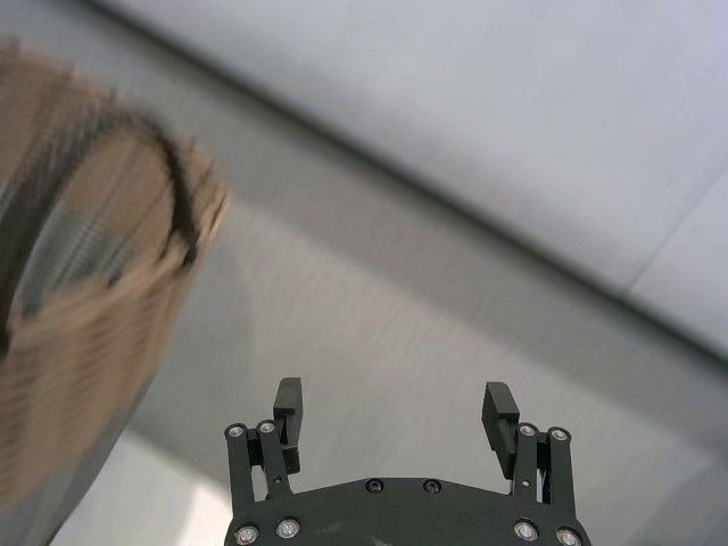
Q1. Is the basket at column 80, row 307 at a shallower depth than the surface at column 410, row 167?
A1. Yes

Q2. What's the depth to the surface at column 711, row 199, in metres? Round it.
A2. 0.51 metres

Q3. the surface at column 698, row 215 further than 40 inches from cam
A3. No

